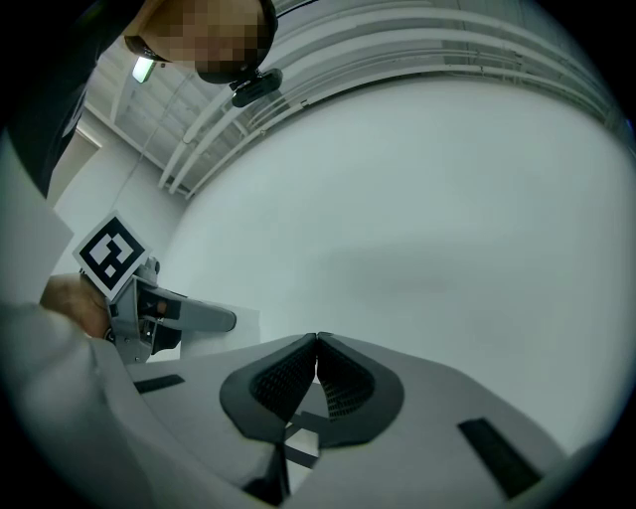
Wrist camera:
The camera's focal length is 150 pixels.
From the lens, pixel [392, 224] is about 0.242 m away.
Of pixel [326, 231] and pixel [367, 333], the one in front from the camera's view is pixel [367, 333].
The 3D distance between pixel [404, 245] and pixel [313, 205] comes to 0.229 m.
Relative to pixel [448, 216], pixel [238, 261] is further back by 0.215 m.
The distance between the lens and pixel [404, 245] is 0.217 m.
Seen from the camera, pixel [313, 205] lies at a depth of 0.357 m.
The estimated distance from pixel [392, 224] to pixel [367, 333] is 0.180 m.
